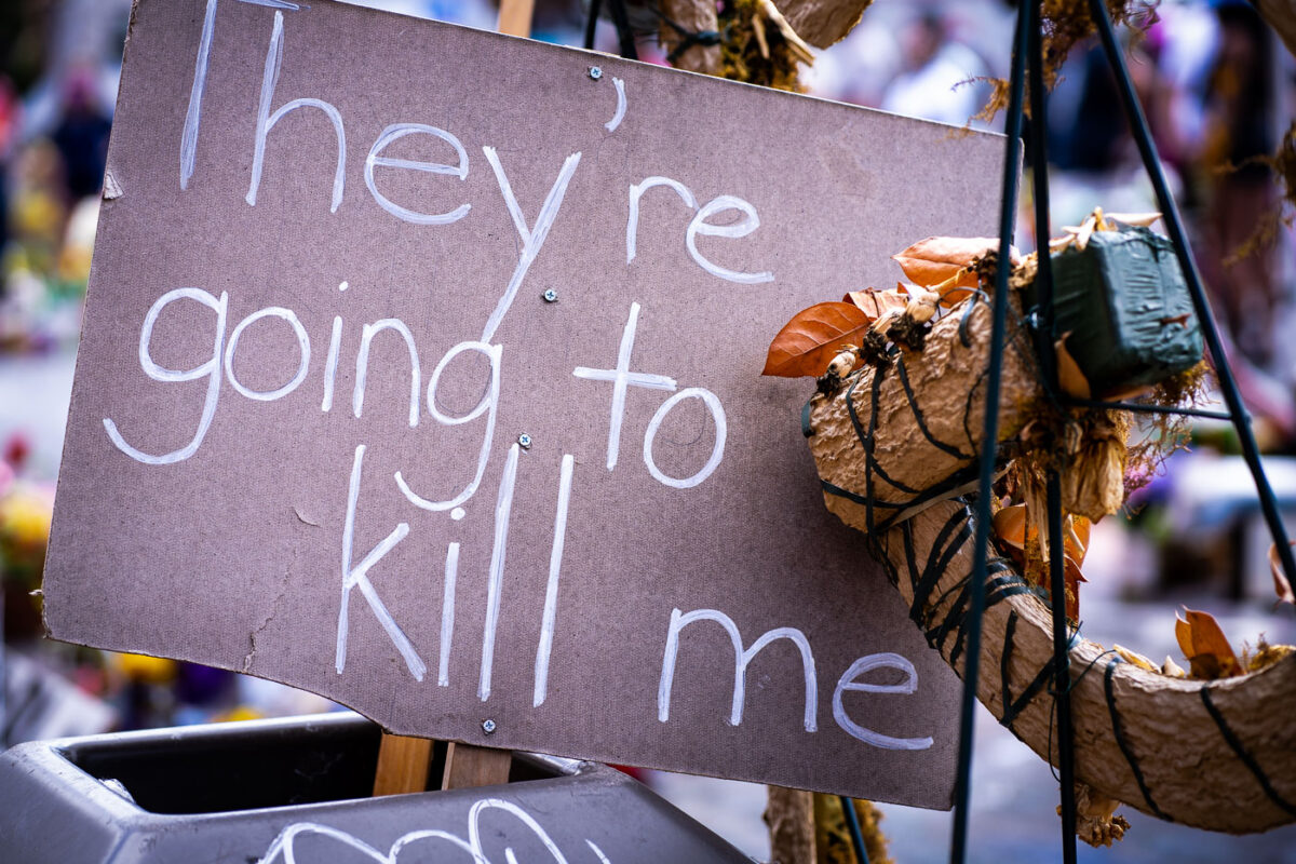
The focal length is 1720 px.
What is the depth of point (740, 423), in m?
1.029
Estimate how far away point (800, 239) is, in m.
1.050
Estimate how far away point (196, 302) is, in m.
0.966
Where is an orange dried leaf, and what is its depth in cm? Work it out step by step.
Pixel: (946, 259)
Opposite edges: (900, 266), (1016, 251)
Apparent size = √((1016 - 900)² + (266 - 251)²) = 117 px
Physical size ≈ 6.6 cm
Distance = focal length · physical size / apparent size = 1720 · 6.6 / 117 = 97.0 cm
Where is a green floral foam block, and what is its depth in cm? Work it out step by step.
Pixel: (1125, 310)
Opposite edges: (1095, 231), (1152, 382)
Apparent size = √((1152 - 1095)² + (382 - 231)²) = 161 px
Physical size ≈ 7.8 cm
Distance = focal length · physical size / apparent size = 1720 · 7.8 / 161 = 83.3 cm
